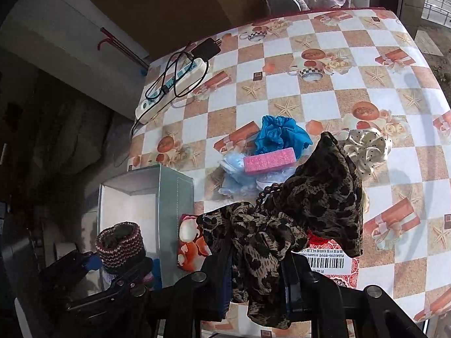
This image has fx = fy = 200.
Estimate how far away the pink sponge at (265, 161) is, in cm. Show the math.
Physical size ~ 6.9 cm
Opposite edges: (244, 166), (295, 156)
Apparent size = sqrt((295 - 244)**2 + (166 - 156)**2) = 52 px
Depth = focal length * physical size / apparent size = 200 * 6.9 / 52 = 26.5 cm
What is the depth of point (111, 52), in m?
0.784
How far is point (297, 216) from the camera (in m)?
0.107
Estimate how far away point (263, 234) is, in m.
0.097
